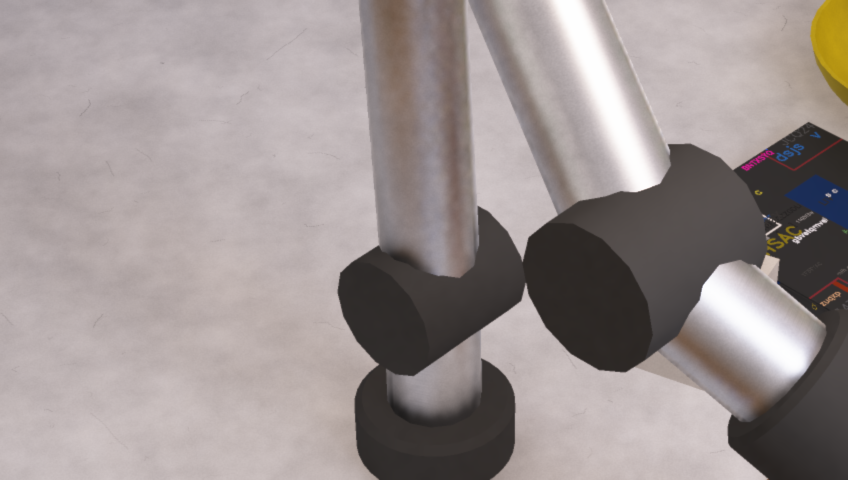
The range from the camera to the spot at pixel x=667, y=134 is 132.8 cm.
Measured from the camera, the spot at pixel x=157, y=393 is 114.3 cm away.
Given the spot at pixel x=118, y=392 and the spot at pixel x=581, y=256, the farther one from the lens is the spot at pixel x=118, y=392.
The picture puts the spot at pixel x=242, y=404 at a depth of 113.4 cm.
